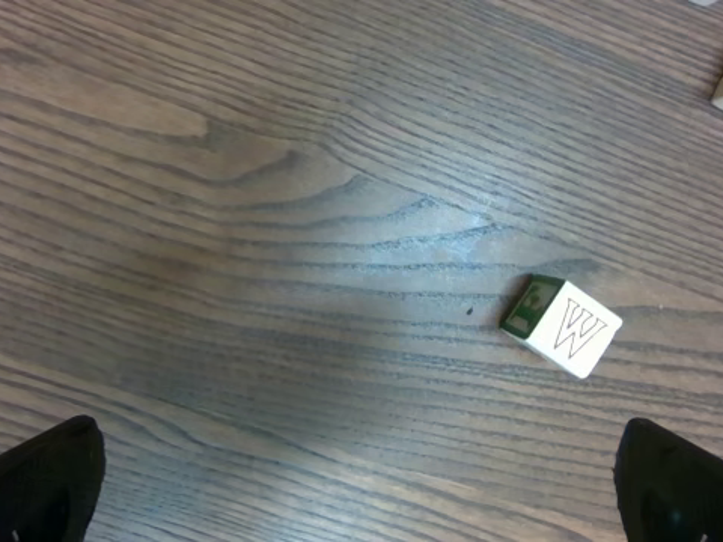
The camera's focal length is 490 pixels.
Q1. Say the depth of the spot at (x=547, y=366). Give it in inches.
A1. 9.0

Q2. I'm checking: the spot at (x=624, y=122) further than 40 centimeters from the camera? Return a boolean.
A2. false

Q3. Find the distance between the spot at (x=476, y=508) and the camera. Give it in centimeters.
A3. 23.0

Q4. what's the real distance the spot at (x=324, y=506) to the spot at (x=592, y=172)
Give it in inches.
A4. 7.7

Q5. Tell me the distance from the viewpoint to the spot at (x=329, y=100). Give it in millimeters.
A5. 211

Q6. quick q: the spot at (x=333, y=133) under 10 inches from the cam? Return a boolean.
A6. true

